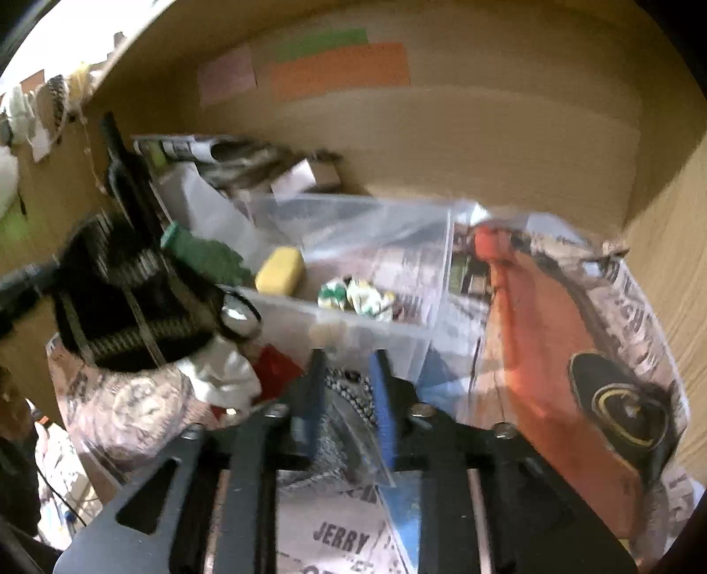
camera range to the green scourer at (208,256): 0.25 m.
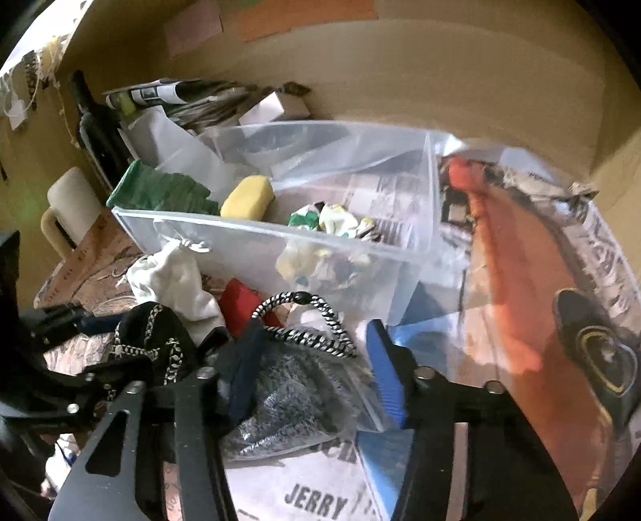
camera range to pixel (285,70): 0.28 m.
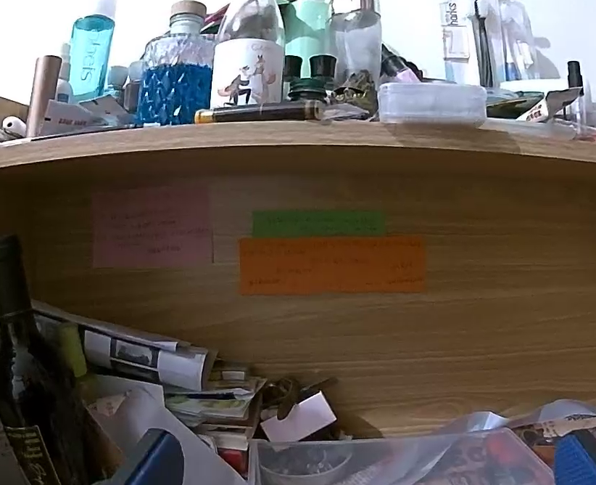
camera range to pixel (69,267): 0.49 m.
